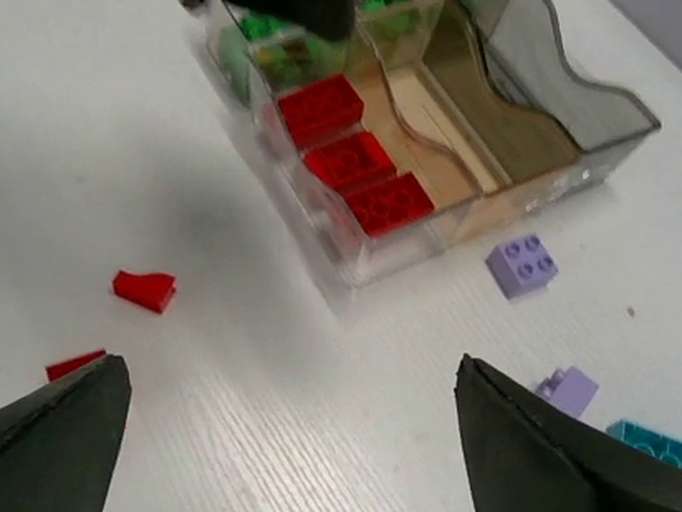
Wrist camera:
Prompt: Which side of the image would the small red lego at <323, 108> move toward on its way to the lilac brick at <522, 265>, the left or the right?
Response: right

Prompt: Compared to the lilac brick at <522, 265>, which way vertically is the small red lego at <323, 108> in the image, down or up?
Response: up

